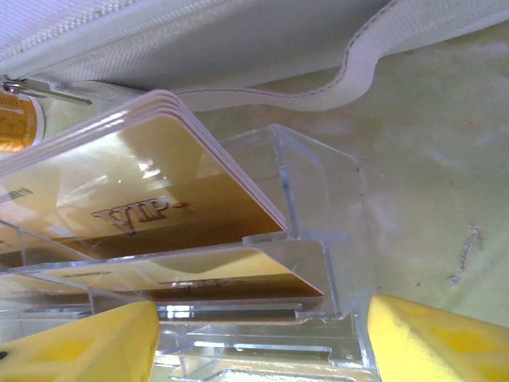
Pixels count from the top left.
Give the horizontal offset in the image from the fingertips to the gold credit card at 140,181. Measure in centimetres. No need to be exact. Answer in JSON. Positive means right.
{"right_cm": -3}
